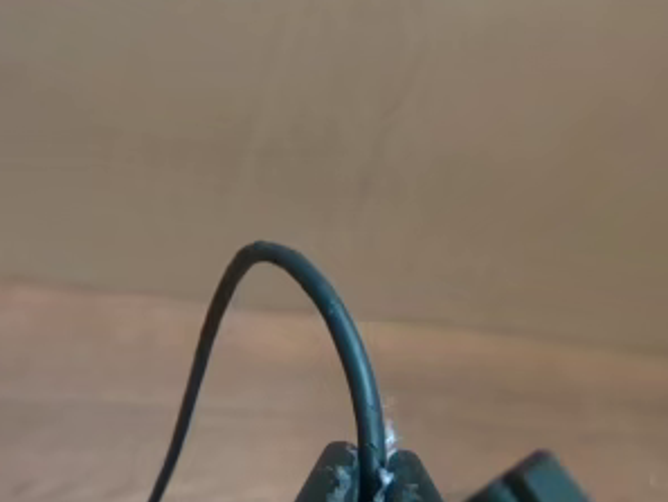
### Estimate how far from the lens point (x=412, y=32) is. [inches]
27.8 inches.

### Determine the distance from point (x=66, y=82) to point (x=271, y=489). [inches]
16.4 inches.

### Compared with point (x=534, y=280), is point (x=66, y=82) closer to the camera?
Yep.

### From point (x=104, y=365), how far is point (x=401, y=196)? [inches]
14.2 inches.

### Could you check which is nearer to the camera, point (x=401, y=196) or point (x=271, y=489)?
Point (x=271, y=489).

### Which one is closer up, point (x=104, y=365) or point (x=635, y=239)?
Point (x=104, y=365).

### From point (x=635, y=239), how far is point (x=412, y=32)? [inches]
17.6 inches.

